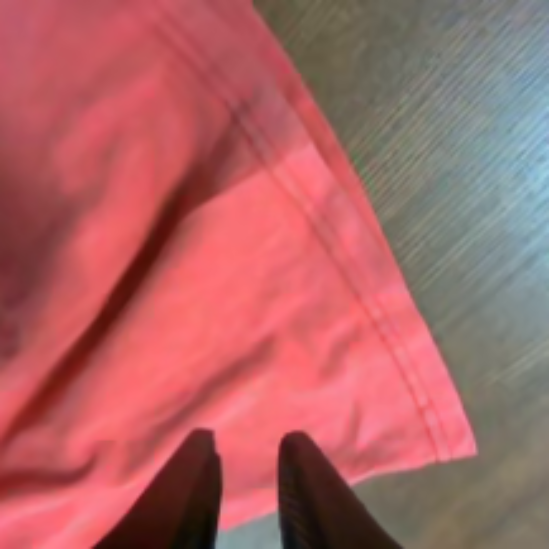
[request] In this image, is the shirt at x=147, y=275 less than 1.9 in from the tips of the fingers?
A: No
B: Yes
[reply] A
